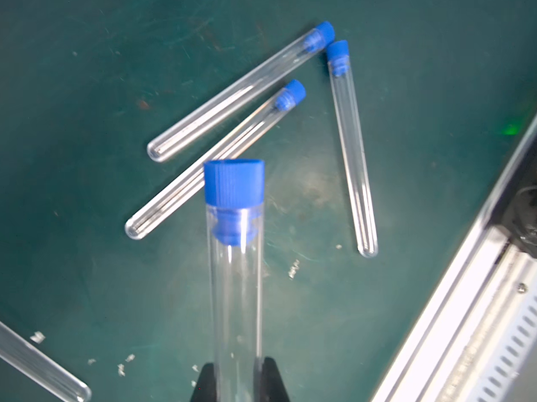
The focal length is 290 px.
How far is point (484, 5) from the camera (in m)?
0.251
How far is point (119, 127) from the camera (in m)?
0.197
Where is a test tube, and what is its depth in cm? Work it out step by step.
Pixel: (314, 40)
Endpoints: (149, 156), (332, 28)
Size in pixels = sqrt((332 - 149)^2 + (156 - 28)^2) = 223 px
Physical size ≈ 16.4 cm
Depth = focal length * physical size / size in pixels = 290 * 16.4 / 223 = 21.3 cm
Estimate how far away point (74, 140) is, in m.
0.192
